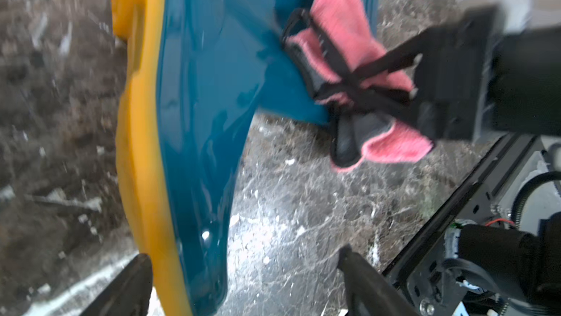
Query: What's the left-right separation from the fingertips to the pink cloth at column 349, row 36? No need to be exact. Write numbers in words.
Result: right: nine centimetres
Query: Check the wrist cam and decide if the hand goes up or down to aim at the pink cloth at column 349, row 36.
Result: up
Query: Robot, how far forward along the gripper's axis is the pink cloth at column 349, row 36 from your fingertips? No need to be exact. Write numbers in words.
Result: fifteen centimetres
